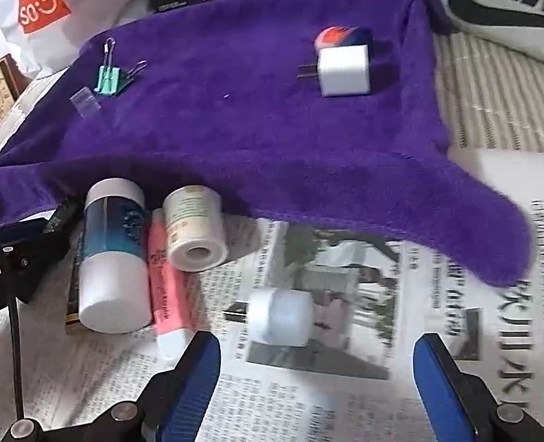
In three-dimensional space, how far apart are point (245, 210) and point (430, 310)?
Estimated: 4.0 inches.
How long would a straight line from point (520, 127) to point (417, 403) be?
Estimated: 6.7 inches.
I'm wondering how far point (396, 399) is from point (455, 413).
Around 2.2 inches.
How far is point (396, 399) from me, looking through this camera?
The depth is 4.8 inches.
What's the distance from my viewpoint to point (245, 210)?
Somewhere near 7.3 inches.
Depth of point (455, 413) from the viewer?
I'd say 2.8 inches.
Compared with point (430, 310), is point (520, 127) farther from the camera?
Yes.
